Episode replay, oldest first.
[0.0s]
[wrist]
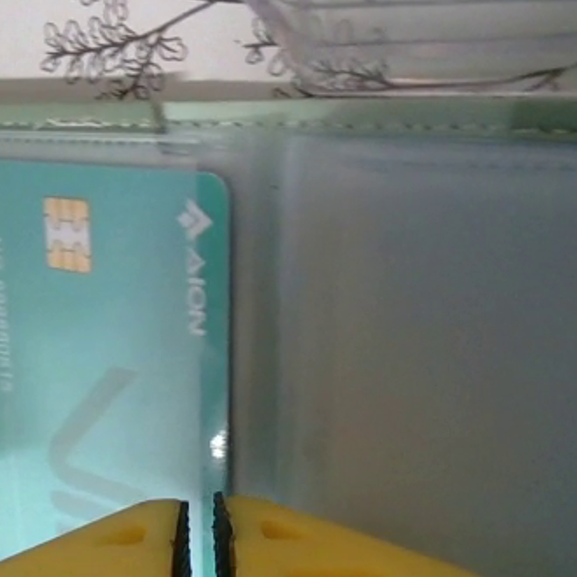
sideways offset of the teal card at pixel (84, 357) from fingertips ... 2 cm to the left.
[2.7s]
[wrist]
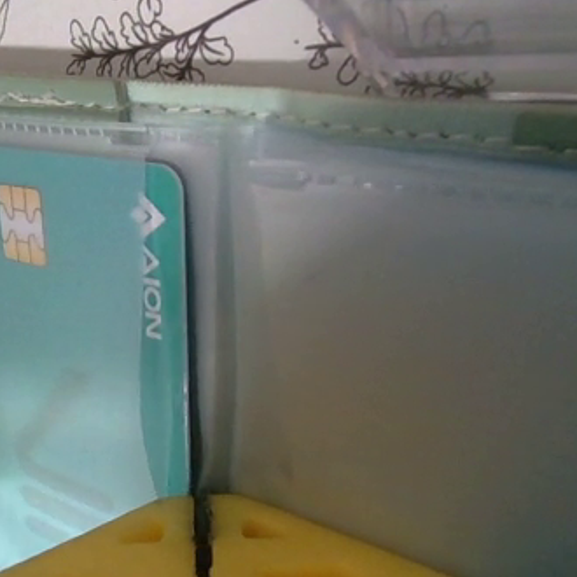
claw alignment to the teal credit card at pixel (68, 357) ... 2 cm to the left; 2 cm up.
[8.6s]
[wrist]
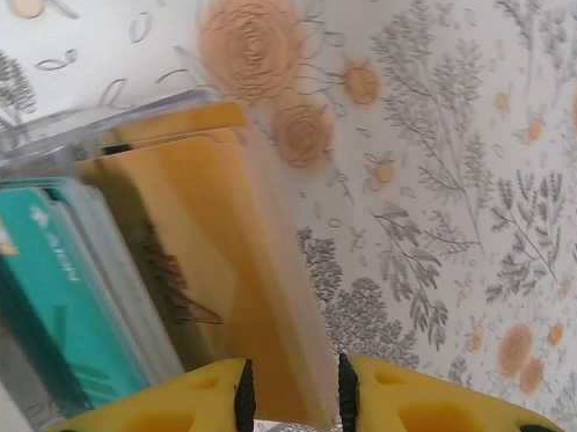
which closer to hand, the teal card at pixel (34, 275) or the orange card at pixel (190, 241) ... The orange card.
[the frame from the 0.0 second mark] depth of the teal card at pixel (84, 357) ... 11 cm.
